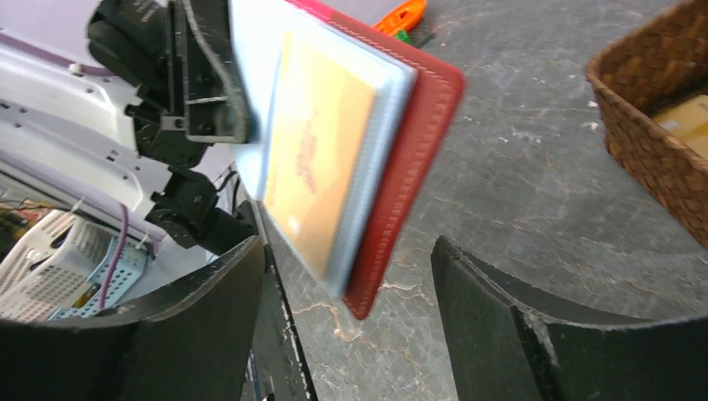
**Question:** Relative to pixel (300, 208), how far back does pixel (493, 182) sit? [centimeters]
**Answer:** About 17.8 centimetres further away.

**Question:** Relative to pixel (402, 185), how far back does pixel (519, 184) sit? [centimeters]
**Answer:** About 20.0 centimetres further away.

**Question:** Relative to pixel (300, 88), how far back does pixel (634, 17) sit? [centimeters]
**Answer:** About 19.0 centimetres further away.

**Question:** What is the depth value of pixel (502, 256)? [centimeters]
**Answer:** Close to 28.3 centimetres.

**Question:** Not the pixel distance, the real one: how far is pixel (634, 17) from pixel (402, 185)? [centimeters]
**Answer:** Straight line: 36.6 centimetres.

**Question:** Find the distance between pixel (493, 182) and pixel (300, 88). [centimeters]
**Answer:** Looks like 24.2 centimetres.

